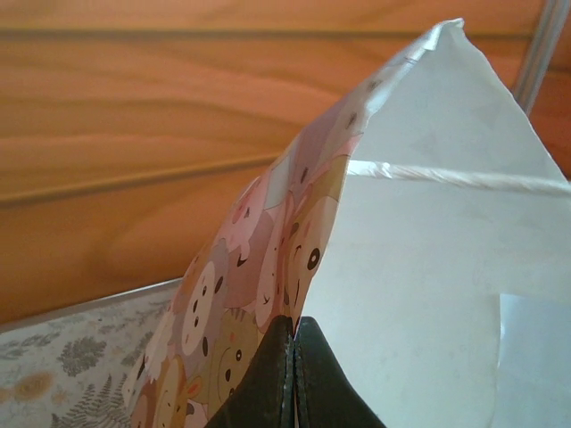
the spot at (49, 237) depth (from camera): 50.4cm
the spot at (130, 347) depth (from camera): 47.8cm
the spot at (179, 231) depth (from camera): 59.7cm
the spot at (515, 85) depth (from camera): 78.9cm
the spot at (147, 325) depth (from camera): 51.5cm
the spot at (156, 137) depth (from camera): 51.0cm
